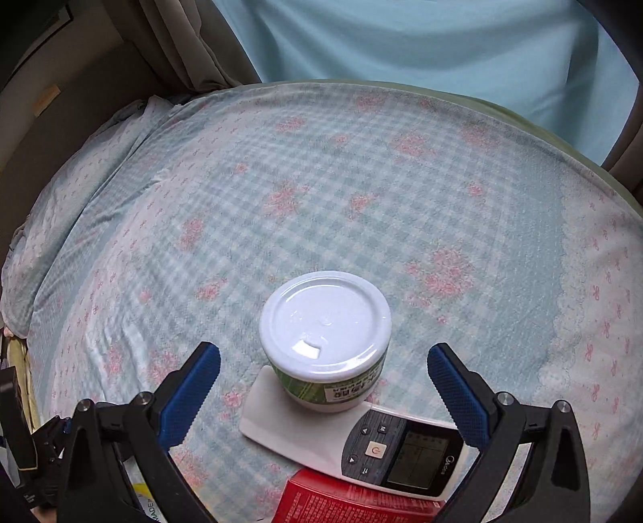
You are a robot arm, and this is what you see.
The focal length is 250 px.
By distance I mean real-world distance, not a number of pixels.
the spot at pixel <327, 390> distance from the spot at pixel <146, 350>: 21.2cm
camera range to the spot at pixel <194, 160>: 33.8cm
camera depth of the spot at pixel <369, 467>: 11.6cm
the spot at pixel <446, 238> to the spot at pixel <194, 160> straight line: 38.6cm
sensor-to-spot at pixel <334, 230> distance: 21.0cm
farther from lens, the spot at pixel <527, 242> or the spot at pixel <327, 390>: The spot at pixel <527, 242>
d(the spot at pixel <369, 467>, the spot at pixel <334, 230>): 18.4cm
